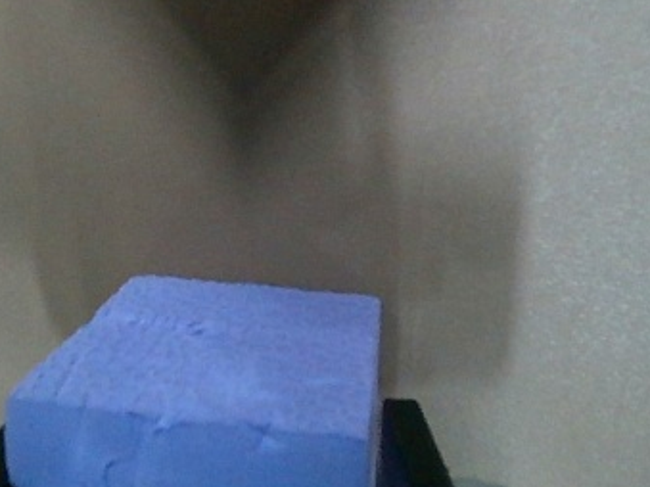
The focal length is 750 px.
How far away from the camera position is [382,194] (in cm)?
16.0

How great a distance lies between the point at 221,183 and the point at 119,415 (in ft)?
0.205

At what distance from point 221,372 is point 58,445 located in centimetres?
2.9

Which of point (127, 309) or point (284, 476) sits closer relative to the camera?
point (284, 476)

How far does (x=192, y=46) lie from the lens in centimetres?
15.6

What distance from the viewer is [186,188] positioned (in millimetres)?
165

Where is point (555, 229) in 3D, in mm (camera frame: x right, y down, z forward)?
(47, -3, 157)

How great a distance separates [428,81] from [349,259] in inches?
1.65

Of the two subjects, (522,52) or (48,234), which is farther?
(48,234)

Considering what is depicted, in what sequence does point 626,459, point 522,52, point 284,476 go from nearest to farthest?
point 284,476 < point 522,52 < point 626,459

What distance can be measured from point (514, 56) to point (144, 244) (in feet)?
0.297

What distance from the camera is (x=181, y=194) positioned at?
16.6 centimetres

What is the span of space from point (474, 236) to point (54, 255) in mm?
97

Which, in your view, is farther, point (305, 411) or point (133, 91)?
point (133, 91)

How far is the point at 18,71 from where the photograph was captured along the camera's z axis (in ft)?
0.533

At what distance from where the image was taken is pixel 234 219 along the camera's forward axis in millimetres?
166

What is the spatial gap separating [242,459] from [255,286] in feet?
0.182

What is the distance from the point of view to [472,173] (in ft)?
0.513

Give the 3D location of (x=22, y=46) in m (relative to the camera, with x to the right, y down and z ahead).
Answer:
(-0.069, -0.045, 0.161)

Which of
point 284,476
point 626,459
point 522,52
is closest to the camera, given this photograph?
point 284,476

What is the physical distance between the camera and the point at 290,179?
16.2 cm

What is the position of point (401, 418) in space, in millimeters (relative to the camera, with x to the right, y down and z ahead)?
(15, 34, 150)

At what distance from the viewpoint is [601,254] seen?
0.158m
